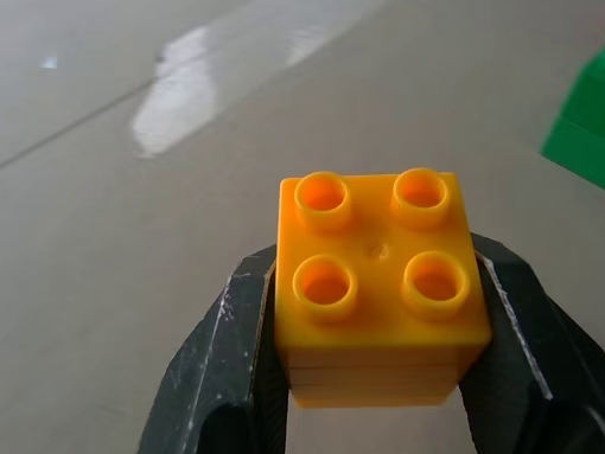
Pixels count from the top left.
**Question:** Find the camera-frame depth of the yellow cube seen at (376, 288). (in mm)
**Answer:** 74mm

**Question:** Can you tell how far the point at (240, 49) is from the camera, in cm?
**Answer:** 24.8cm

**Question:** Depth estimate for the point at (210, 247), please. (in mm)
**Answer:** 161mm

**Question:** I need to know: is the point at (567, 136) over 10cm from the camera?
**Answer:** Yes

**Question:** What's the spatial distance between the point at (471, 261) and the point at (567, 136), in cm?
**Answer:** 12.3cm

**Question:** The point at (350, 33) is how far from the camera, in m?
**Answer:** 0.251m

